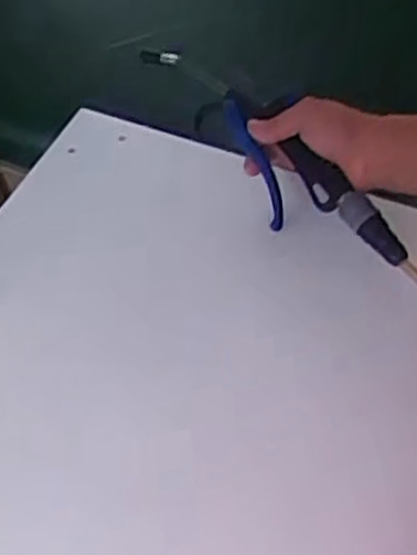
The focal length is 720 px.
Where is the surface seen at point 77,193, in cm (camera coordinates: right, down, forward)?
(-13.3, -8.4, 73.5)

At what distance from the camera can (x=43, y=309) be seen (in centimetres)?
67.3

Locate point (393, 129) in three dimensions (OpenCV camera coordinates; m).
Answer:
(0.151, -0.120, 0.612)

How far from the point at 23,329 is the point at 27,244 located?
0.086m

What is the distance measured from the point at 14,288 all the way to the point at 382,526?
0.419 metres

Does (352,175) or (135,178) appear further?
(135,178)

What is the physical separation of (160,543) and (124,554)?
3.6cm

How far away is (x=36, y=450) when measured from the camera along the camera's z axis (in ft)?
2.129

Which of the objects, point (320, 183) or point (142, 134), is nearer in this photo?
point (320, 183)

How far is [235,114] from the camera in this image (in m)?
0.674

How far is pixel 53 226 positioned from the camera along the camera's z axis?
2.325 feet

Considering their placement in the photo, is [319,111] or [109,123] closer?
[319,111]

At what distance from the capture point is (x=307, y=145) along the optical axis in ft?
2.148

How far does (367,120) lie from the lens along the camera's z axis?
0.623 metres

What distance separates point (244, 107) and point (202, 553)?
1.379ft

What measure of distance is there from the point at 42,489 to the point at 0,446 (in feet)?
0.187

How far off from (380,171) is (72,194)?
30.3 cm

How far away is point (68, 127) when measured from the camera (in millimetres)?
782

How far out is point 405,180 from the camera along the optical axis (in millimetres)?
612

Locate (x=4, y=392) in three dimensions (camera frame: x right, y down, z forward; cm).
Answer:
(-18.7, 10.5, 64.5)

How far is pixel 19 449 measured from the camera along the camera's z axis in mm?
643
